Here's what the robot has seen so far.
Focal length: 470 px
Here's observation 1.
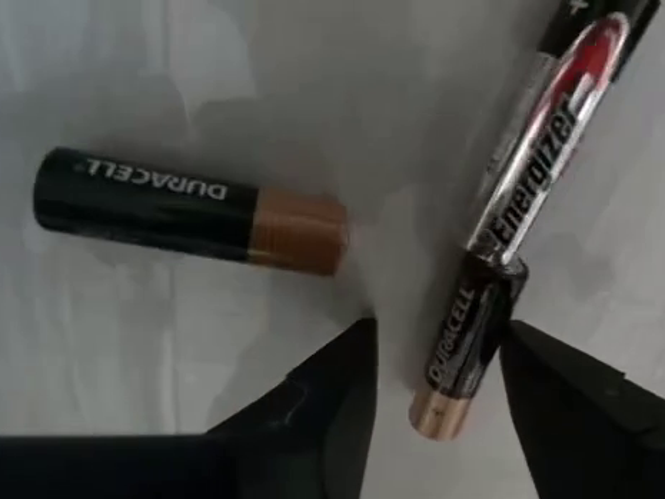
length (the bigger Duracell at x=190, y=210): 2 inches
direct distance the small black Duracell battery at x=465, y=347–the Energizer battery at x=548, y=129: 2 inches
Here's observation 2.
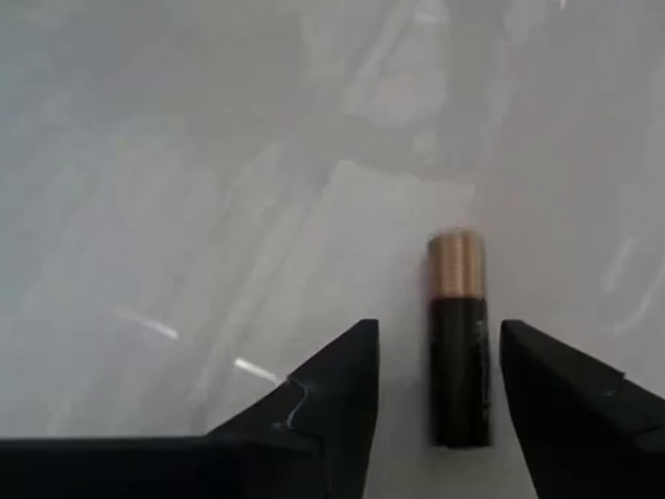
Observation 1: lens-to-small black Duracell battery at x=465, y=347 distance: 4 inches
